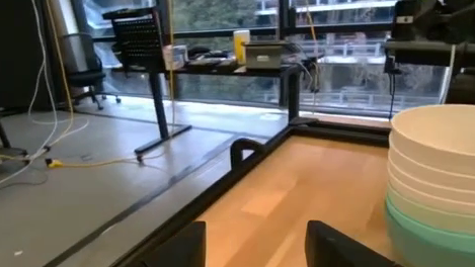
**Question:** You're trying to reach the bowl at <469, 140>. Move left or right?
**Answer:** Right

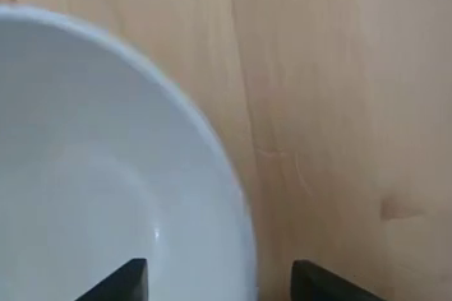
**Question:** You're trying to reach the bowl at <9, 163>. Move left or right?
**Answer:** Left

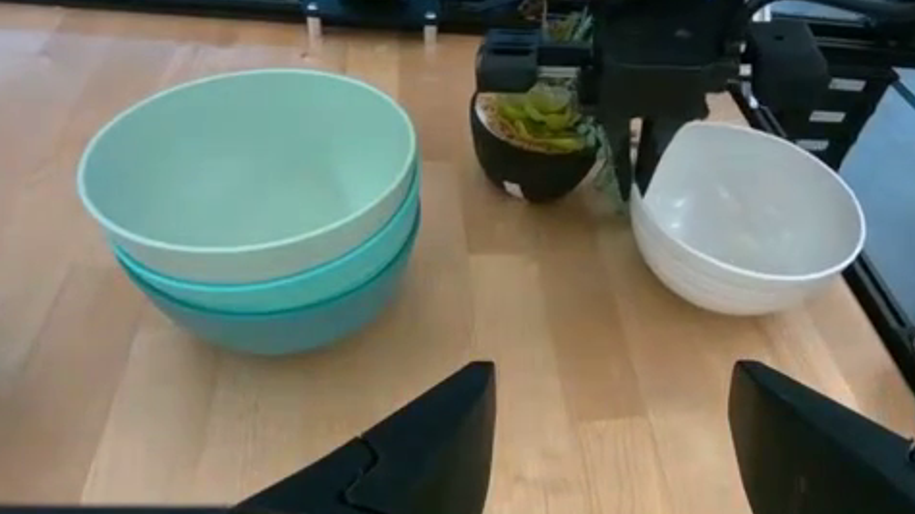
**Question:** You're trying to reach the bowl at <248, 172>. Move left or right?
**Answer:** Left

